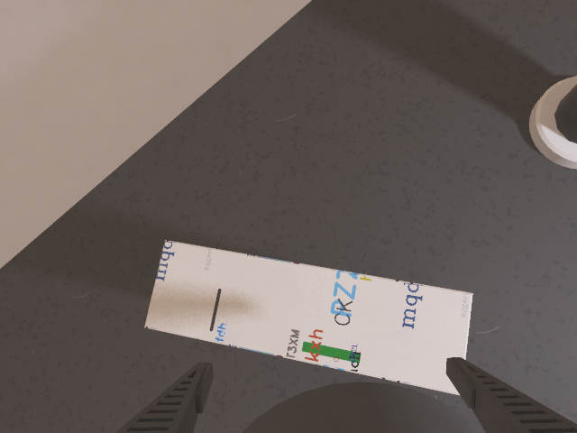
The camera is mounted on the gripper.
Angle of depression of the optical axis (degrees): 75
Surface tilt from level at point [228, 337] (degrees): 0
